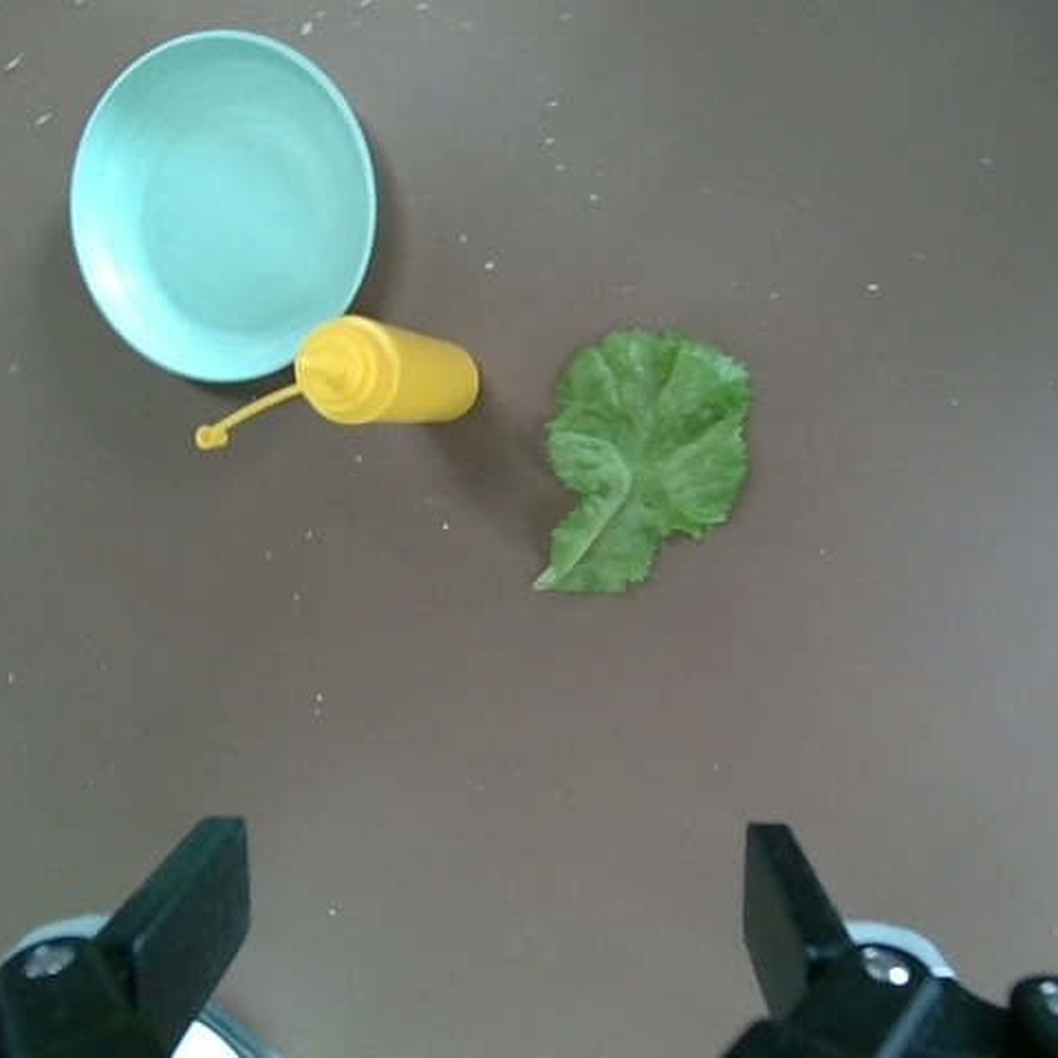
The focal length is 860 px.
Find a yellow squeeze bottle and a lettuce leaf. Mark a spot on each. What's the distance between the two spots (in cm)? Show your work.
Yellow squeeze bottle: at (362, 369), depth ≈ 36.5 cm
Lettuce leaf: at (646, 441), depth ≈ 48.8 cm
Difference in the image plane ≈ 13.5 cm
Depth difference = 48.8 - 36.5 = 12.3 cm
Total distance = √(difference in the image plane² + depth difference²) = √(13.5² + 12.3²) = 18.3 cm
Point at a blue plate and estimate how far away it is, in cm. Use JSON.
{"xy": [225, 170], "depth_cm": 51.8}
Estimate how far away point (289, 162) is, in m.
0.51
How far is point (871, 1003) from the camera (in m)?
0.10
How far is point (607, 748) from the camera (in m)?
0.53
